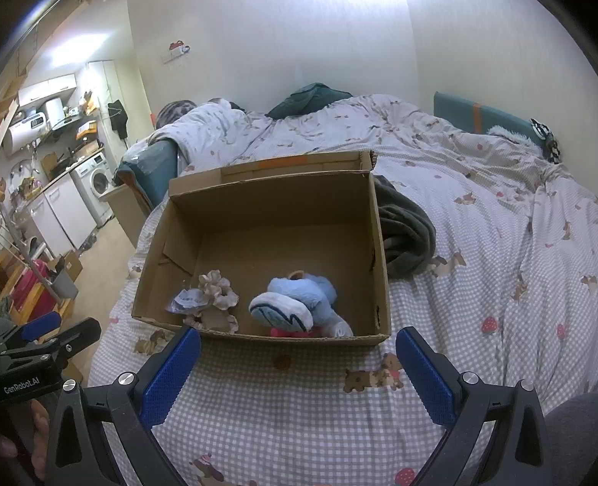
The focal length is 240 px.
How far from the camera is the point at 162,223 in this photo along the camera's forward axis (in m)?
0.285

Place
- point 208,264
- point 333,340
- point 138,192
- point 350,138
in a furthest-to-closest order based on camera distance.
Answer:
point 350,138 → point 138,192 → point 208,264 → point 333,340

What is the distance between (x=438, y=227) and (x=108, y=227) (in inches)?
113.48

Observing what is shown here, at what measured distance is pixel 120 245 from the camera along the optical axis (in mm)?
1612

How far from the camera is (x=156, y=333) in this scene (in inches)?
11.09

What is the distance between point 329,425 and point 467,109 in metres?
1.440

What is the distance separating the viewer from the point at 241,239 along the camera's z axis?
1.191ft

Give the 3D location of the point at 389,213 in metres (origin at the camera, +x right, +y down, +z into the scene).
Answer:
(0.129, -0.044, 0.317)

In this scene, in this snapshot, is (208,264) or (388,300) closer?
(388,300)

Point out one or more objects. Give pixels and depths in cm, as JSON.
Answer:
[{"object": "blue plush toy", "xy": [298, 299], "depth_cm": 21.6}]

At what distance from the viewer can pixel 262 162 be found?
17.54 inches

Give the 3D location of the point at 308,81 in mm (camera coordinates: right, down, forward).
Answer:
(61, -1116, 1348)

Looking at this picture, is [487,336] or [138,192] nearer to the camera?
[487,336]

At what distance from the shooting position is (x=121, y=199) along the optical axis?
2.576 ft

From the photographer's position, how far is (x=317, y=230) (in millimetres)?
343

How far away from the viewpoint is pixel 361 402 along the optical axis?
0.594ft

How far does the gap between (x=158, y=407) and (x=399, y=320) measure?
268 mm

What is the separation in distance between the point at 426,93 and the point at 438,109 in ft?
0.925
